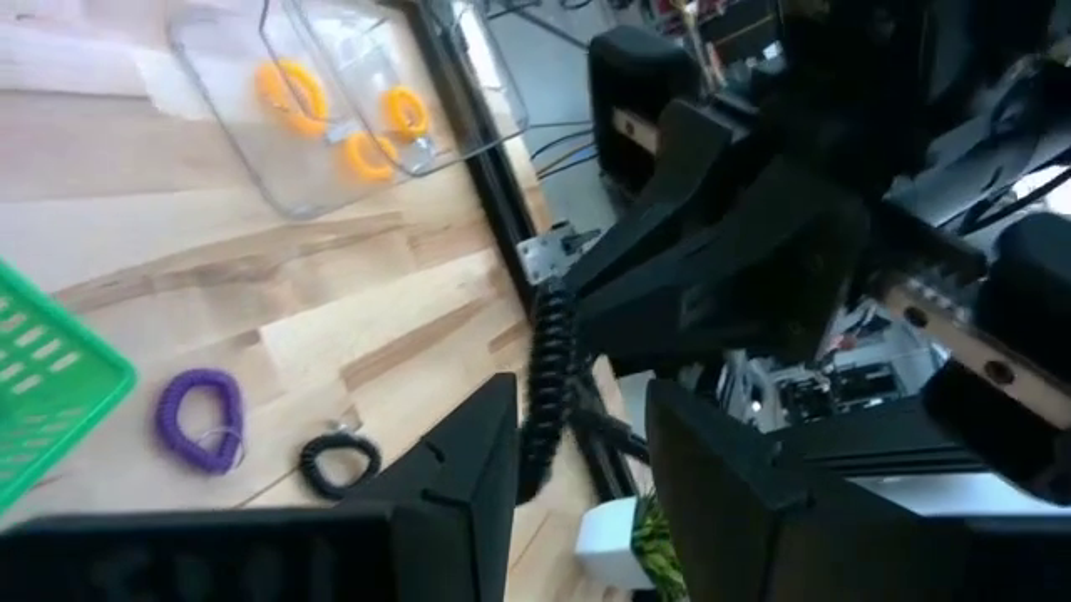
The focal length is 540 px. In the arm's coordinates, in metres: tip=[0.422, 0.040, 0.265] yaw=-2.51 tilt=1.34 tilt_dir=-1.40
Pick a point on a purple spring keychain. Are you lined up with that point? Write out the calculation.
Purple spring keychain: pixel (203, 377)
Going straight down, the gripper lands at: (543, 413)
Gap right in the picture ≈ 0.039 m (measured in the arm's xy plane; from this camera angle, the point appears left of the landing spot)
Gap up in the picture ≈ 0.100 m
Picture right, in the arm's axes = (cos(yaw), sin(yaw)) = (cos(-2.51), sin(-2.51)) = (-0.807, -0.590)
Picture up, in the arm's axes = (-sin(yaw), cos(yaw)) = (0.590, -0.807)
Move = gap right × picture right + gap up × picture up = 0.039 × (-0.807, -0.590) + 0.100 × (0.590, -0.807) = (0.028, -0.104) m
New position = tip + move = (0.422, 0.040) + (0.028, -0.104) = (0.450, -0.064) m
Distance to move = √(0.028² + (-0.104)²) = 0.108 m
Lined up (within 0.02 m)? 0.108 ≥ 0.02, so no
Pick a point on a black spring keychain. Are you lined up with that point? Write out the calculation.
Black spring keychain: pixel (343, 440)
Going straight down, the gripper lands at: (543, 413)
Gap right in the picture ≈ 0.131 m (measured in the arm's xy plane; from this camera angle, the point appears left of the landing spot)
Gap up in the picture ≈ 0.103 m (measured in the arm's xy plane; from this camera angle, the point appears below the landing spot)
Picture right, in the arm's axes = (cos(yaw), sin(yaw)) = (cos(-2.51), sin(-2.51)) = (-0.807, -0.590)
Picture up, in the arm's axes = (-sin(yaw), cos(yaw)) = (0.590, -0.807)
Move = gap right × picture right + gap up × picture up = 0.131 × (-0.807, -0.590) + 0.103 × (0.590, -0.807) = (-0.045, -0.160) m
New position = tip + move = (0.422, 0.040) + (-0.045, -0.160) = (0.377, -0.120) m
Distance to move = √((-0.045)² + (-0.160)²) = 0.166 m
Lined up (within 0.02 m)? 0.166 ≥ 0.02, so no
